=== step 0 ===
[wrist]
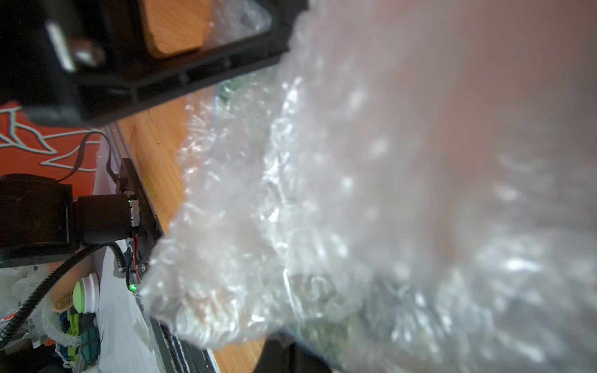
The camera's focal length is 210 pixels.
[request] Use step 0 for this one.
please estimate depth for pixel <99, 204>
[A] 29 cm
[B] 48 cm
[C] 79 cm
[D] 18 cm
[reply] A
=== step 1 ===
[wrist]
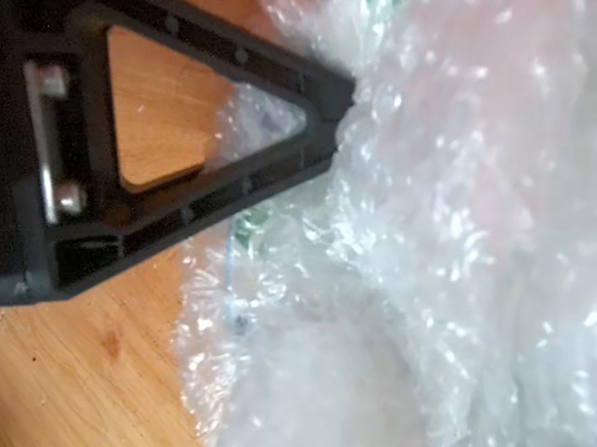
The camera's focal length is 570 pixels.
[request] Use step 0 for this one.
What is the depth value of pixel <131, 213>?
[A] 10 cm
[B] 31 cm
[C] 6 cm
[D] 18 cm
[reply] B
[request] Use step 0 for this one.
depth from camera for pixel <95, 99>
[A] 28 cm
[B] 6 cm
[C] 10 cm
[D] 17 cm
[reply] B
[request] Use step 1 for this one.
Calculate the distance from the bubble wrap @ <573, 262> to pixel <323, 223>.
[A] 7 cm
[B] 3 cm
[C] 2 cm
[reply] A
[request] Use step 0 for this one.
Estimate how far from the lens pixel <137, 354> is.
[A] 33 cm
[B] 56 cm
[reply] A
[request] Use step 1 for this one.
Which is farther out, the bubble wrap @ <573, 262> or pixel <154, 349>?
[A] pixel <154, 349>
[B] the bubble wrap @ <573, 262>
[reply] A
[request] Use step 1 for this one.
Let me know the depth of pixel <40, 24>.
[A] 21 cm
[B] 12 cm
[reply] B
